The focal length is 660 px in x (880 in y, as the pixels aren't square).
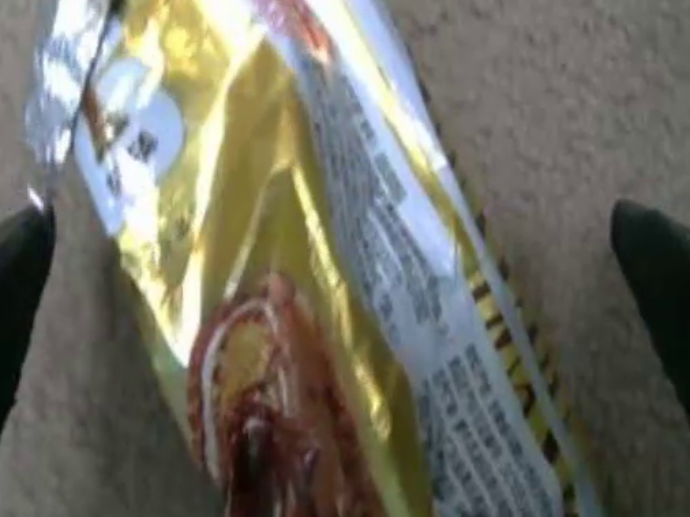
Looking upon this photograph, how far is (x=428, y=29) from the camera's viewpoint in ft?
0.47

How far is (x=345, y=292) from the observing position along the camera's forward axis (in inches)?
4.24

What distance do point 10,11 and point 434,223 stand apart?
0.09 metres

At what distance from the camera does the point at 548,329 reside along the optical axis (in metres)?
0.14

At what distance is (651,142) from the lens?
147mm

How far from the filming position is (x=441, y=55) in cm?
14.4

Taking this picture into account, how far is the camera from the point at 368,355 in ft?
0.35

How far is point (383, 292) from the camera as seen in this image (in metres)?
0.12

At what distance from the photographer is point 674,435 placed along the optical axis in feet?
0.48

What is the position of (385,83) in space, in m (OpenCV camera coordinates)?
(0.007, -0.025, 0.127)

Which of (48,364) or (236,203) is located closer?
(236,203)

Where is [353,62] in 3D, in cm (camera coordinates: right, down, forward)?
(0.1, -2.8, 12.5)

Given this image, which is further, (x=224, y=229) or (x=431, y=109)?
(x=431, y=109)

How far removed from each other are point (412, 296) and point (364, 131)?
24mm

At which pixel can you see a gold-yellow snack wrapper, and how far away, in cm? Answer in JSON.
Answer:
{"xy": [302, 276], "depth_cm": 10.6}

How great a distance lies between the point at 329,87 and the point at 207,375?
0.144 ft
